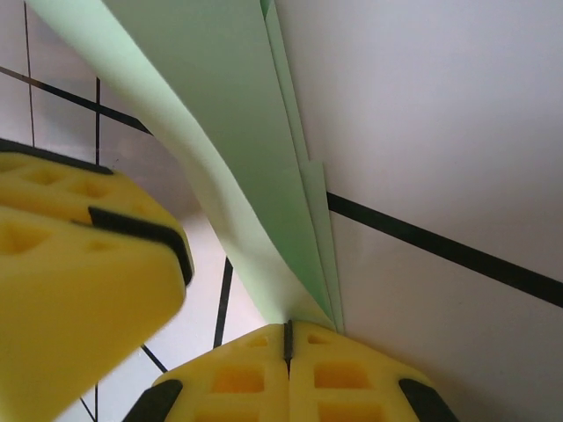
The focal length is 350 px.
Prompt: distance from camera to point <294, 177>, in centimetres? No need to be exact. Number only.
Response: 9

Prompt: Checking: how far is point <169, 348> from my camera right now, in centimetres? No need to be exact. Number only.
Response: 15

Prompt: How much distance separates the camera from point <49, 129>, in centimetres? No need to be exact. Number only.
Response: 21

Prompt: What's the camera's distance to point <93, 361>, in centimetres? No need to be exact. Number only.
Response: 6

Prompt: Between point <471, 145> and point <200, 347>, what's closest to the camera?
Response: point <471, 145>

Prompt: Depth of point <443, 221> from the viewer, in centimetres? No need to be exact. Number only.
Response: 7

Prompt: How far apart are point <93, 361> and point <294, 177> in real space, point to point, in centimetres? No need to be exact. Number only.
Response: 6

